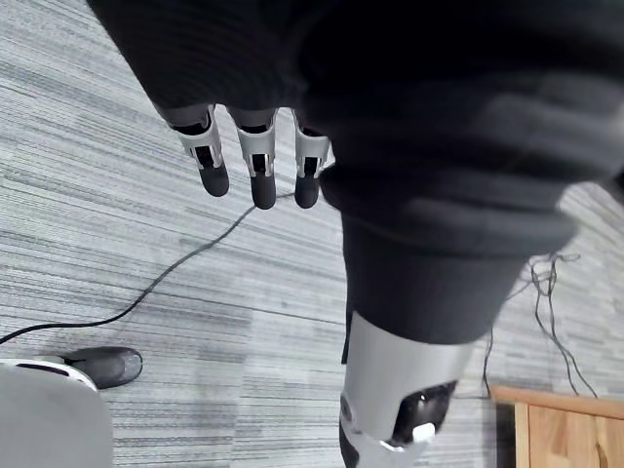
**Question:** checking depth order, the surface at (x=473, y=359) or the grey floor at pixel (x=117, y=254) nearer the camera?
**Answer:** The grey floor at pixel (x=117, y=254).

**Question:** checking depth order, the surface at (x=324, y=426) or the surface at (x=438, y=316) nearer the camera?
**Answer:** The surface at (x=438, y=316).

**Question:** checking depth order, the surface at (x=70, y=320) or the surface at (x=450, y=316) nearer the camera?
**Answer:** The surface at (x=450, y=316).

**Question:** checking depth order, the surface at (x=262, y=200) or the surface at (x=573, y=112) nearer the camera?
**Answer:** The surface at (x=573, y=112).

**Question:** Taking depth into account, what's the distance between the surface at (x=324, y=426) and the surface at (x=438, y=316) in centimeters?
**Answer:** 71 cm.

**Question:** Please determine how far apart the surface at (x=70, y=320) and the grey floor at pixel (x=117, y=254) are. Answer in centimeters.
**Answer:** 13 cm.

